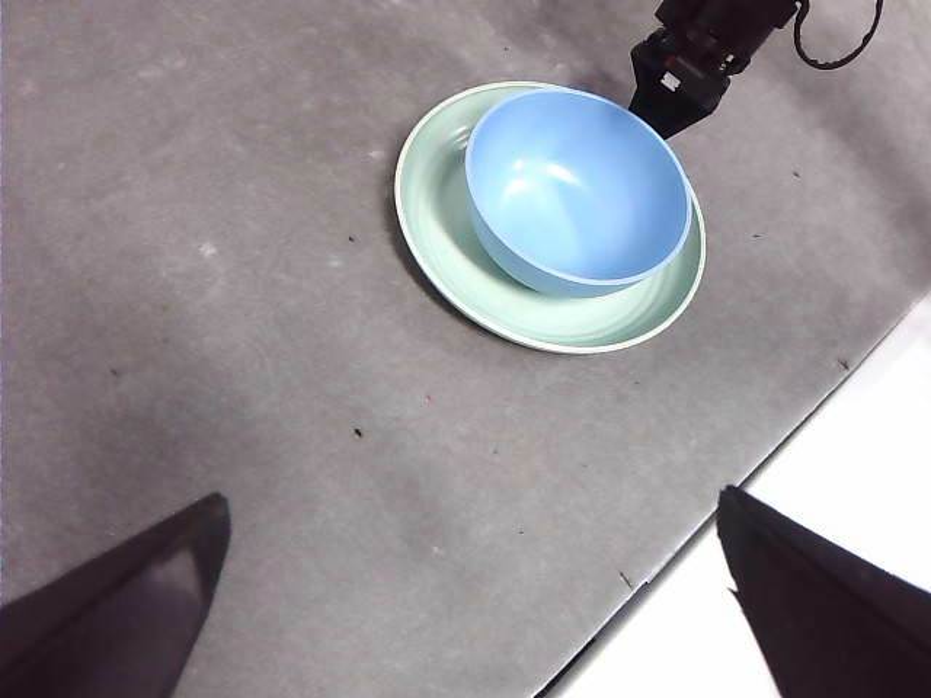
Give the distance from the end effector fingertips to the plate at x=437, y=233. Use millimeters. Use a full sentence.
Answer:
The Euclidean distance from the gripper fingertips to the plate at x=437, y=233 is 294 mm.
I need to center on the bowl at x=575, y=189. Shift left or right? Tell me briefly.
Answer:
Measured against the claw, the bowl at x=575, y=189 lies right.
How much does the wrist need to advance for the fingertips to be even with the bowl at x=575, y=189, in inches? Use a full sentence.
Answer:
The forward offset of the bowl at x=575, y=189 from the gripper's fingertips along the approach axis is 13.6 in.
